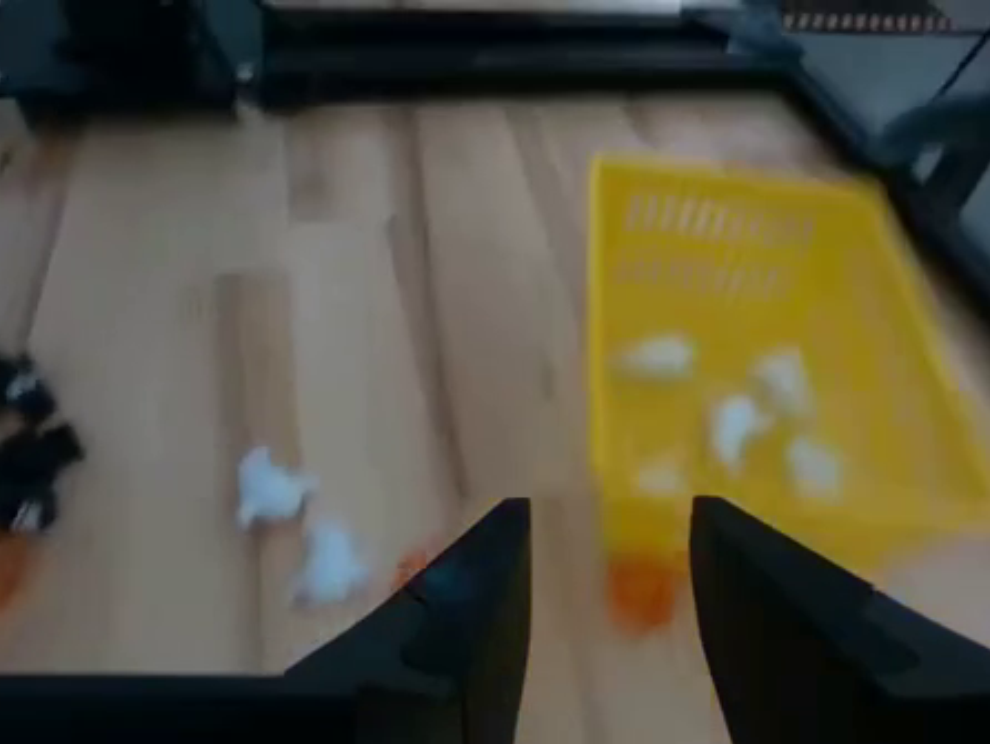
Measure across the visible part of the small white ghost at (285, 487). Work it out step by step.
True size ≈ 2.3 cm
Edge pixels: (238, 487), (314, 487)
Size in pixels = 314 - 238 = 76 px
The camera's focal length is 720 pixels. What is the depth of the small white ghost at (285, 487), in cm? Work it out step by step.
Distance = focal length × true size / size in pixels = 720 × 2.3 / 76 = 21.8 cm
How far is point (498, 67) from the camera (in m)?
0.396
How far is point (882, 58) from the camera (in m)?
2.492
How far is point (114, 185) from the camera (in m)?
0.318
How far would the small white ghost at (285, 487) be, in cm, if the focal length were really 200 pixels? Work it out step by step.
Distance = focal length × true size / size in pixels = 200 × 2.3 / 76 = 6.1 cm
